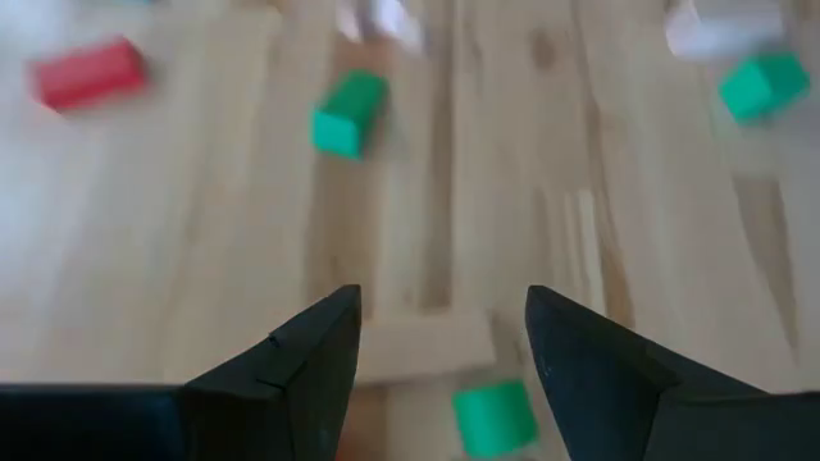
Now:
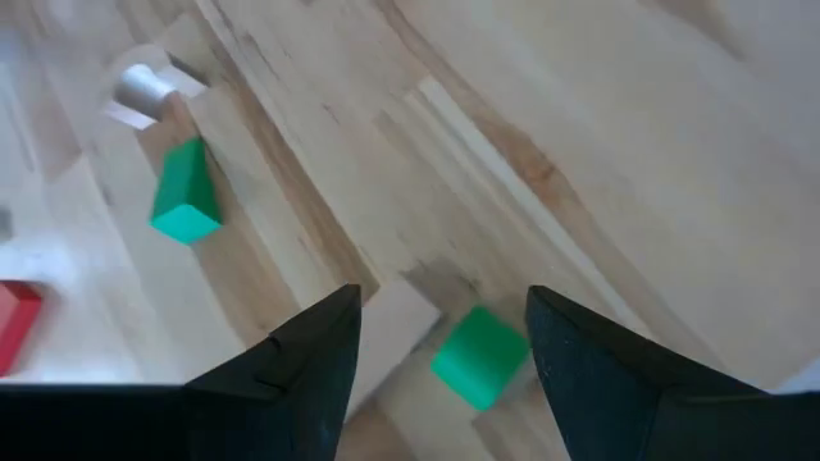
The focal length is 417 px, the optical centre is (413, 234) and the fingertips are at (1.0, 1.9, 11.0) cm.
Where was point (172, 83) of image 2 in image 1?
[401, 31]
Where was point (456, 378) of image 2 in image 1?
[479, 419]
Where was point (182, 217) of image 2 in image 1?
[340, 128]
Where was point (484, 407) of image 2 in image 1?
[482, 456]
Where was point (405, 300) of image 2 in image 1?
[475, 332]
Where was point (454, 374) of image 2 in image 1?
[479, 415]
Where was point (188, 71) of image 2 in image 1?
[423, 34]
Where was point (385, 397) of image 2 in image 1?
[396, 391]
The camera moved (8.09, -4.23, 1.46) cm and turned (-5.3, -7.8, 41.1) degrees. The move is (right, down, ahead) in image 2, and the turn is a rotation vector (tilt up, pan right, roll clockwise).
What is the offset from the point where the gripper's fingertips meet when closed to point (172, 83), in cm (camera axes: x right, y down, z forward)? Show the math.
Same point in image 1: (401, 31)
Lens distortion: small
With the camera's turn undone = (401, 31) rotated by (5.3, 7.8, -41.1) degrees = (306, 29)
Parallax in x = 306 - 172 = 134 px
Pixels from centre = 306 - 413 = -107 px
Depth = (focal length · move right - pixels from centre · move ahead) / parallax = (417 · 8.09 - (-107) · 1.46) / 134 = (3373.53 - (-156.22)) / 134 = 3529.75 / 134 = 26.3 cm
Right of the camera ≈ -15.4 cm
Down from the camera ≈ -9.6 cm
Offset = (right, down, depth) - fingertips = (-15.4, -9.6, 26.3) - (1.0, 1.9, 11.0) = (-16.4, -11.5, 15.3) cm
Between the fingers? no
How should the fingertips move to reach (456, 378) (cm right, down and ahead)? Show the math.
Same point in image 1: (479, 419)
Lens distortion: small
With the camera's turn undone = (479, 419) rotated by (5.3, 7.8, -41.1) degrees = (627, 276)
Parallax in x = 627 - 456 = 171 px
Pixels from centre = 627 - 413 = 214 px
Depth = (focal length · move right - pixels from centre · move ahead) / parallax = (417 · 8.09 - 214 · 1.46) / 171 = (3373.53 - 312.44) / 171 = 3061.09 / 171 = 17.9 cm
Right of the camera = (x - centre x) · depth / focal length = (456 - 413) · 17.9 / 417 = 1.8 cm
Down from the camera = (y - centre y) · depth / focal length = (378 - 234) · 17.9 / 417 = 6.2 cm
Offset = (right, down, depth) - fingertips = (1.8, 6.2, 17.9) - (1.0, 1.9, 11.0) = (0.8, 4.3, 6.9) cm
Between the fingers? no
